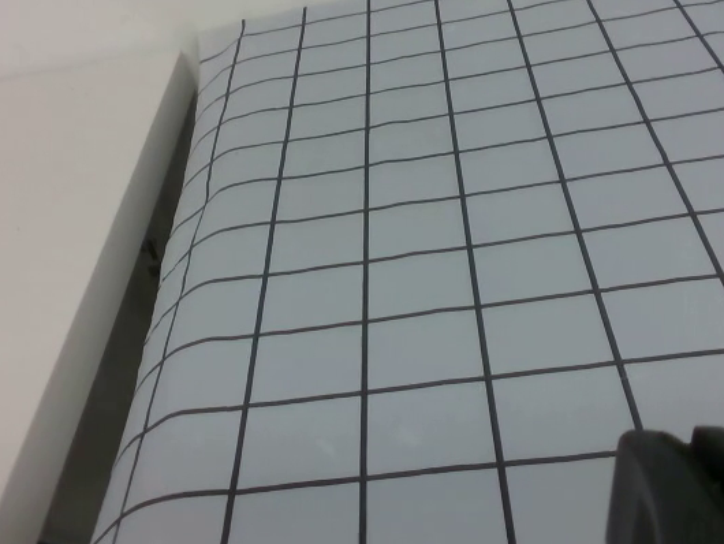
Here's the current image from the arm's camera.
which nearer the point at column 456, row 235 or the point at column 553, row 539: the point at column 553, row 539
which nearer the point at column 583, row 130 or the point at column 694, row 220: the point at column 694, row 220
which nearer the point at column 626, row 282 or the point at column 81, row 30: the point at column 626, row 282
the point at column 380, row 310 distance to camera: 36.1 centimeters
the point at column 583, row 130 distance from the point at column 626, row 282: 12.4 centimeters
